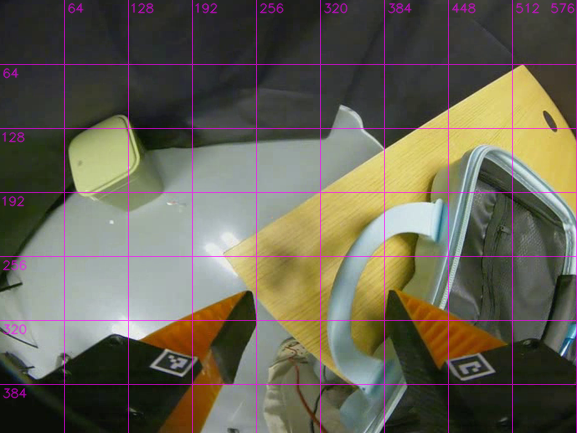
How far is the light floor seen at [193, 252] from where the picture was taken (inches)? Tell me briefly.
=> 30.0 inches or so.
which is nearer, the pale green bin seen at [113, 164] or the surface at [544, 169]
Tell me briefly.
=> The surface at [544, 169] is closer.
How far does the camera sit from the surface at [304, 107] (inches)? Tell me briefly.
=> The camera is 30.1 inches from the surface at [304, 107].
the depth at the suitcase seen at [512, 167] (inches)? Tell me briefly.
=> The depth is 6.3 inches.
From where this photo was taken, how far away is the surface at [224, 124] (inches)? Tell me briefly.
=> The depth is 28.1 inches.
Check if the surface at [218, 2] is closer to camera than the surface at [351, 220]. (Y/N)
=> N
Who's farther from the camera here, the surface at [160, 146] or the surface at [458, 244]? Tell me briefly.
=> The farther one is the surface at [160, 146].
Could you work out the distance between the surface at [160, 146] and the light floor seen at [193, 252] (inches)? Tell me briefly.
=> I'd say 14.4 inches.
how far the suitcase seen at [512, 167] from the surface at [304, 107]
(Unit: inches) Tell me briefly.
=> I'd say 27.8 inches.
